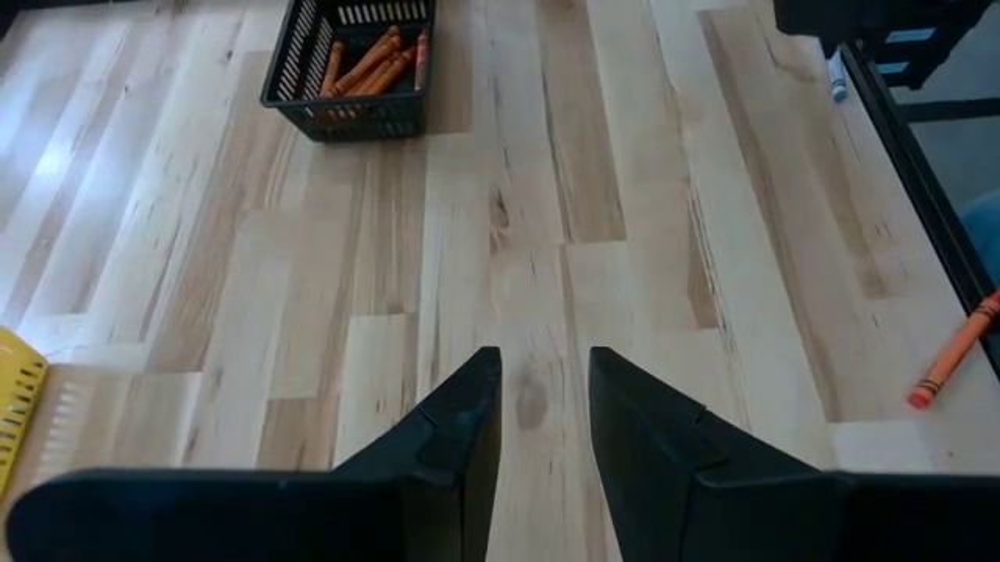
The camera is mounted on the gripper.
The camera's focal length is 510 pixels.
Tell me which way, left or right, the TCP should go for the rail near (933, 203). Right, no doubt.
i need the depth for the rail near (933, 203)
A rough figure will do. The depth is 13in.
